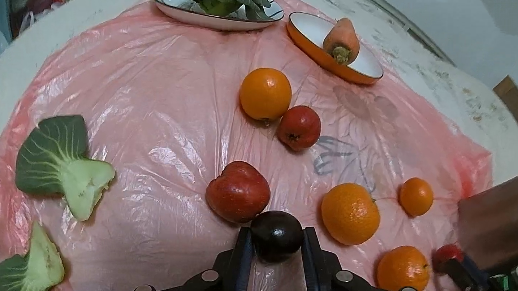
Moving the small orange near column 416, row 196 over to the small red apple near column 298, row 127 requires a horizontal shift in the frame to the left.
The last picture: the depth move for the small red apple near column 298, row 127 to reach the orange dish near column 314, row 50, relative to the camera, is farther
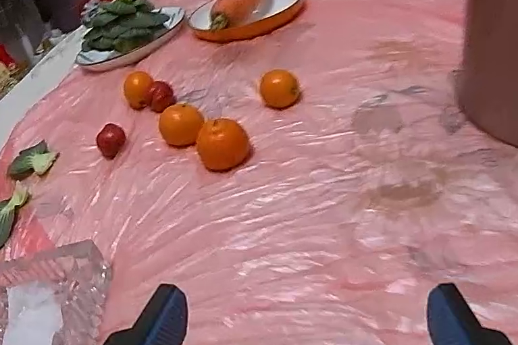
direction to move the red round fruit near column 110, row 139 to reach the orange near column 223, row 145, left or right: right
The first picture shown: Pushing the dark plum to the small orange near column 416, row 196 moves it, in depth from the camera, farther
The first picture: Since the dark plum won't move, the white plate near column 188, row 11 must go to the right in the image to meet it.
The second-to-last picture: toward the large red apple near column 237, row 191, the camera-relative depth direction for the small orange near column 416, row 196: closer
